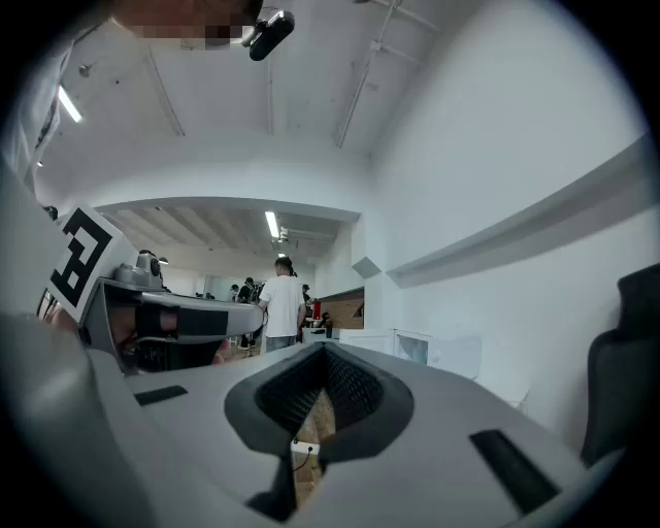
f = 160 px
estimated depth of the surface at (343, 264):
10 ft
front-most of the surface at (285, 226), the surface at (256, 141):
the surface at (256, 141)
farther from lens, the surface at (195, 219) or the surface at (368, 192):
the surface at (195, 219)
est. distance the surface at (285, 226) to the surface at (368, 192):
9 ft
the surface at (195, 219)–the surface at (343, 264) distance:
15 ft
the surface at (289, 130) range from camera:
6 ft
distance from camera to the surface at (321, 149):
6 ft
